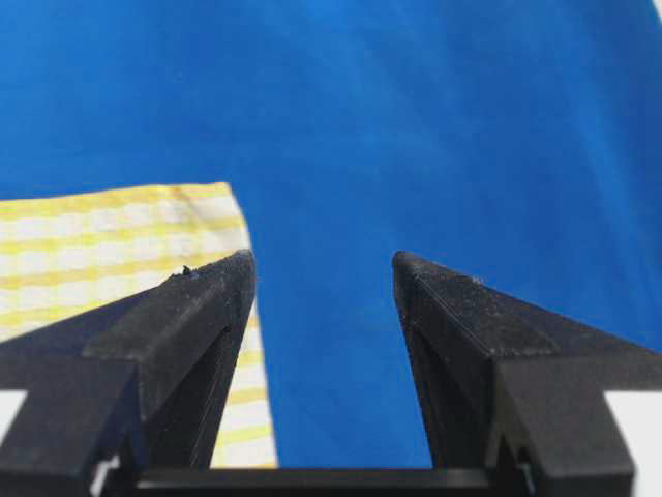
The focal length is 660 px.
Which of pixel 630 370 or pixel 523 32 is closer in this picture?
pixel 630 370

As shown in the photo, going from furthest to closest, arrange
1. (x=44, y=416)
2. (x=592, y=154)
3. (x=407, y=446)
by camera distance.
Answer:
(x=592, y=154) → (x=407, y=446) → (x=44, y=416)

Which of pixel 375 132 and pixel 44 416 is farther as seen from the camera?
pixel 375 132

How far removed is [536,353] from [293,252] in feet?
0.591

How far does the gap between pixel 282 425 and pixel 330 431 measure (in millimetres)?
17

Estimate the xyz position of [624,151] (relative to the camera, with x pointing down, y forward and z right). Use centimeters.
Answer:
(-4.2, 29.6, 13.8)

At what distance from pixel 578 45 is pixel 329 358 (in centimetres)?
19.4

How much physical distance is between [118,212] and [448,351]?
0.597 ft

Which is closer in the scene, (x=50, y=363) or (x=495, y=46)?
(x=50, y=363)

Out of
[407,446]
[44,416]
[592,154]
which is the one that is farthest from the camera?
[592,154]

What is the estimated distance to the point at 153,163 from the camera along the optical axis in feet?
0.862

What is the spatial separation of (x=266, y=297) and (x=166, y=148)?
0.074m

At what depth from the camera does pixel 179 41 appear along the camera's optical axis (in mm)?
283

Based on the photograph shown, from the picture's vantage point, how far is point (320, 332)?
0.249 m

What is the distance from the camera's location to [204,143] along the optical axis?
26.9cm

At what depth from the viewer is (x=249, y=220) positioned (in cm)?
26.0

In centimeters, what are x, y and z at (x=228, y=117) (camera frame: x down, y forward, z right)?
(-5.3, 27.4, -3.8)

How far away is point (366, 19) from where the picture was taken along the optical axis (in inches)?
11.83

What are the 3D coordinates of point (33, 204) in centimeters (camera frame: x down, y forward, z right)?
(-1.5, 25.0, -10.9)

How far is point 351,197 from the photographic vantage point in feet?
0.884

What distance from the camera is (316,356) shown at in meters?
0.246

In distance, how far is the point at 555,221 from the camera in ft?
0.915

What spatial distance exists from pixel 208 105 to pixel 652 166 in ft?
0.651
